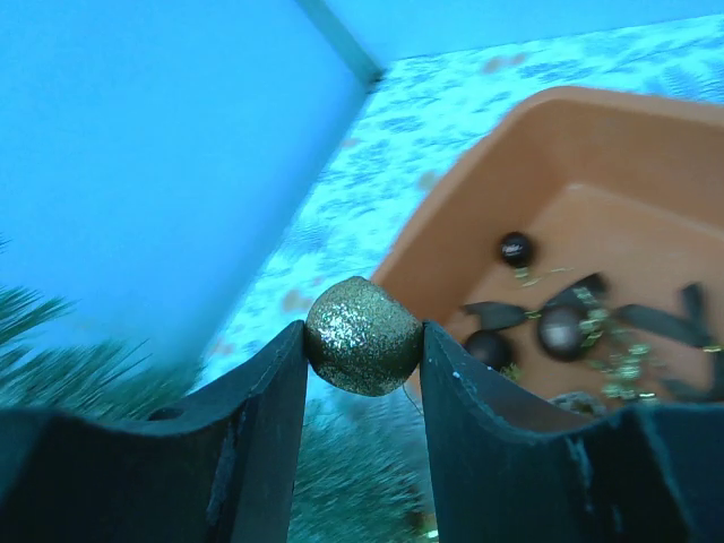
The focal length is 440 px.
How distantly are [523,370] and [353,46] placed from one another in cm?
68.6

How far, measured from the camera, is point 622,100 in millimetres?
341

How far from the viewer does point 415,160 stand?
64.1 cm

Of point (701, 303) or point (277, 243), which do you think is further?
point (277, 243)

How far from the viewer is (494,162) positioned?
1.366 ft

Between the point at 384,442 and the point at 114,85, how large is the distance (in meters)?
0.609

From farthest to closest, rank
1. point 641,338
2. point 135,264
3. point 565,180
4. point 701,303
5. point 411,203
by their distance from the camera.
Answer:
1. point 135,264
2. point 411,203
3. point 565,180
4. point 641,338
5. point 701,303

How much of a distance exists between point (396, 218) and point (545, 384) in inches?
12.16

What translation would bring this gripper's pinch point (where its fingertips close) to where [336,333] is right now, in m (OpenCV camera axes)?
(-0.007, -0.003, -0.021)

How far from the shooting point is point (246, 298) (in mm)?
749

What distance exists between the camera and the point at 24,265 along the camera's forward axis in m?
0.623

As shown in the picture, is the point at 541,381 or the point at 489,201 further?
the point at 489,201

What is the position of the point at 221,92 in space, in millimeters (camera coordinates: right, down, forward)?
(-237, -300, 718)

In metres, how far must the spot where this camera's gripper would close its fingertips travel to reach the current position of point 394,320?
0.021

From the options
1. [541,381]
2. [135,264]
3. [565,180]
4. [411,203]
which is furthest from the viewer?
[135,264]

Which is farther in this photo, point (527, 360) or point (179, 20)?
point (179, 20)

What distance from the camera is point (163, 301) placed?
0.758 metres

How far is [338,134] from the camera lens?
2.873ft

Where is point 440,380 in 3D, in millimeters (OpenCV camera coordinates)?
(15, 22, 93)

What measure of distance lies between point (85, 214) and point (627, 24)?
763mm

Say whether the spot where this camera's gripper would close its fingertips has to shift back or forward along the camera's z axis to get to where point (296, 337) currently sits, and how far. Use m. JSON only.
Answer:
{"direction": "back", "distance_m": 0.026}

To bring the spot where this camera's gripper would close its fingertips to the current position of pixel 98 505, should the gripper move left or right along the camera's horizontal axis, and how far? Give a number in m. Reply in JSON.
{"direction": "left", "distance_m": 0.016}

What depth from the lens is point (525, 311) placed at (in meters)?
0.410

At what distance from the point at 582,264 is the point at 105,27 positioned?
67.7 cm

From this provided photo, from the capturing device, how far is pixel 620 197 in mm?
409

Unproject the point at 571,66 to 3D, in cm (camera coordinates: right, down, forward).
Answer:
(25.3, -25.9, 54.0)

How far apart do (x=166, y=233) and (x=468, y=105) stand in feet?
1.693
